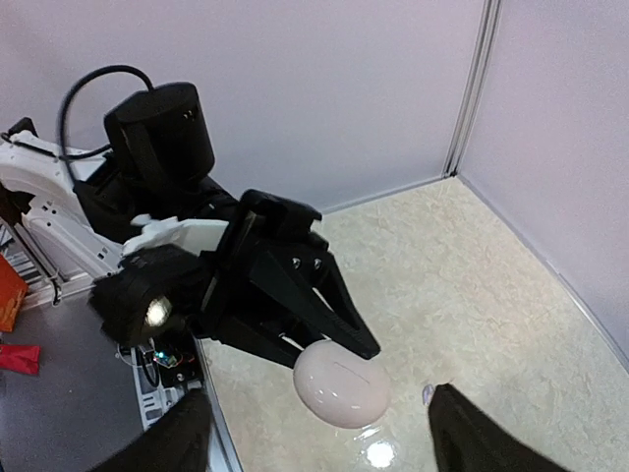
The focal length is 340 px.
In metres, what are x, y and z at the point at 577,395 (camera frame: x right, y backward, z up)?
(0.466, -0.422, -0.287)

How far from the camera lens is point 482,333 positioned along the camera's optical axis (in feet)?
1.72

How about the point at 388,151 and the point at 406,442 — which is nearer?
the point at 406,442

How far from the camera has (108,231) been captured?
241mm

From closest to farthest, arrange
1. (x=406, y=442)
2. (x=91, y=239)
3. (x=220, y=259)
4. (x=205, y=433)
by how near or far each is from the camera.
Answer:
(x=205, y=433)
(x=220, y=259)
(x=91, y=239)
(x=406, y=442)

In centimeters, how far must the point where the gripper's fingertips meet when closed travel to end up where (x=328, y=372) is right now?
4.4

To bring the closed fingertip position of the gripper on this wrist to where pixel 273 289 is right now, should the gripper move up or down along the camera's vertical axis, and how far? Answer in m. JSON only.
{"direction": "up", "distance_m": 0.025}

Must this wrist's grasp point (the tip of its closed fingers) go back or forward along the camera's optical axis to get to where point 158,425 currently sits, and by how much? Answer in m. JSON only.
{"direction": "back", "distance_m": 0.025}

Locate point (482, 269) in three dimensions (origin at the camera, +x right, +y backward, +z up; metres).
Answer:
(0.337, -0.623, -0.071)

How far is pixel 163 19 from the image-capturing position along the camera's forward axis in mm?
377

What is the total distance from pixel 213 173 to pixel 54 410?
52.7 centimetres

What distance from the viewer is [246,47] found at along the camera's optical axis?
1.523ft

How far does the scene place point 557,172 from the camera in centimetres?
56.7

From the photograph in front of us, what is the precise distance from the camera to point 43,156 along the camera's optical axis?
0.26m

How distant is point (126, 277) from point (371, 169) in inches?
27.85

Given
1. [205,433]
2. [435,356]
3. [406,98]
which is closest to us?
[205,433]

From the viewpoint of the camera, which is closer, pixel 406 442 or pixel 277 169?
pixel 406 442

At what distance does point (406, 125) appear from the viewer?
71.4 centimetres

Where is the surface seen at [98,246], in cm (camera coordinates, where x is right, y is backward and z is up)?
(-28.8, -38.1, -1.5)

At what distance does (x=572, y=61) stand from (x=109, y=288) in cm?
73.9

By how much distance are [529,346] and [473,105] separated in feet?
1.85

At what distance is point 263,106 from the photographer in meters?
0.55

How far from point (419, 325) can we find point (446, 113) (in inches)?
20.16

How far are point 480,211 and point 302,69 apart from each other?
20.56 inches

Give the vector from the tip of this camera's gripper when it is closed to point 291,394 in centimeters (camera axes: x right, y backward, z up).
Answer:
(-3.8, -36.7, -18.5)

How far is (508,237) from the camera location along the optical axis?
68.3cm

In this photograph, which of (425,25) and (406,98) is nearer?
(425,25)
